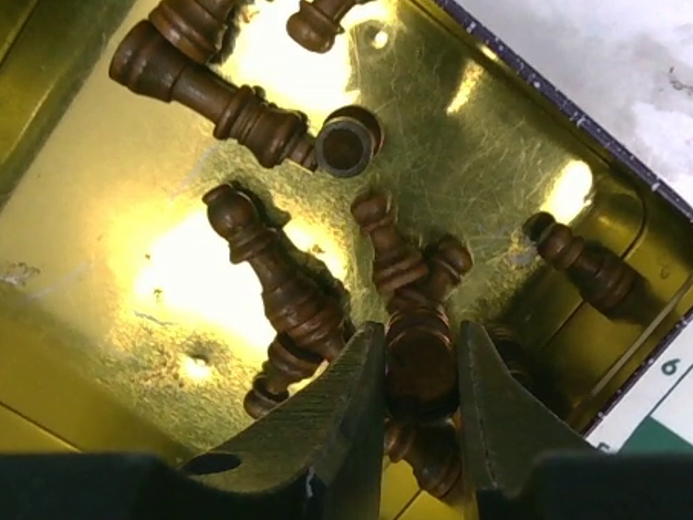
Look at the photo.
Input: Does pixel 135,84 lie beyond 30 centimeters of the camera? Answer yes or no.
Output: No
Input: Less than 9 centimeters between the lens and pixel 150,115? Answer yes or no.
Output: No
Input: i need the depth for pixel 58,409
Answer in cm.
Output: About 21.7 centimeters
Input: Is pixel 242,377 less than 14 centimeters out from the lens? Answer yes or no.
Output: No
